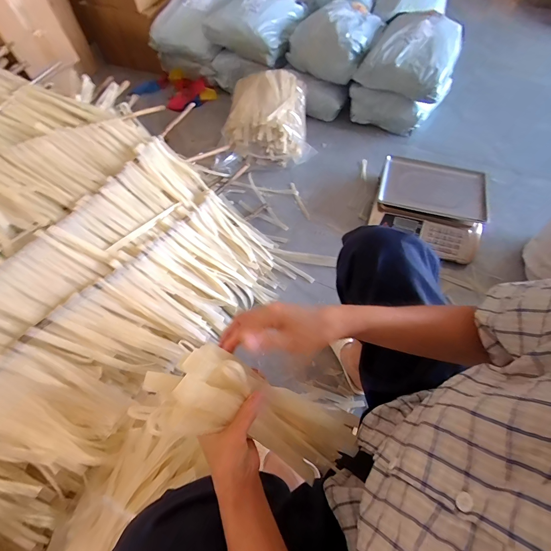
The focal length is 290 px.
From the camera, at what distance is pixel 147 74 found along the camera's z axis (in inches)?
61.13

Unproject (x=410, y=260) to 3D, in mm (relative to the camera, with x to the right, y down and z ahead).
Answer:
(202, -23, 439)

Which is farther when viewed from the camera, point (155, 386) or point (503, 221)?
point (503, 221)

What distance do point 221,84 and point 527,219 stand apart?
145.7 centimetres

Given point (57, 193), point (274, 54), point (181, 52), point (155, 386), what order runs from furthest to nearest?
point (181, 52) > point (274, 54) > point (57, 193) > point (155, 386)

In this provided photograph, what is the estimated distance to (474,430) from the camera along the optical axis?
8.87 inches

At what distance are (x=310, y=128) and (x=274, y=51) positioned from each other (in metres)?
0.331

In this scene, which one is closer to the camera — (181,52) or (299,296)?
(299,296)

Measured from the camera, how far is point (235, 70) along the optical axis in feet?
4.467

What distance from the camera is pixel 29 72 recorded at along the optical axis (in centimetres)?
101.9

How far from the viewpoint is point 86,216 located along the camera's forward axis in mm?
717

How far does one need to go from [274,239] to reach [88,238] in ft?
1.767

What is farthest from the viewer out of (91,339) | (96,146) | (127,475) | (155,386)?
(96,146)

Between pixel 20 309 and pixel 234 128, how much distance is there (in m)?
0.869

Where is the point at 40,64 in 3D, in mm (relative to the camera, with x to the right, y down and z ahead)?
(-819, -735, 1022)

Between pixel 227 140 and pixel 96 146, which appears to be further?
pixel 227 140

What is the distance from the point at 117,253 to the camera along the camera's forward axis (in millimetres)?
724

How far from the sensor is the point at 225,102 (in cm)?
147.8

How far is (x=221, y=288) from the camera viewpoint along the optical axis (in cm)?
82.8

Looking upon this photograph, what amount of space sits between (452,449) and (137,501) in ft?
1.682

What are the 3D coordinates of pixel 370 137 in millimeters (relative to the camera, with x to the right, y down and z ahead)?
(420, -607, 1293)

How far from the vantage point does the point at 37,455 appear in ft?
1.734

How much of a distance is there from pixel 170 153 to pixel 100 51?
1.248 metres
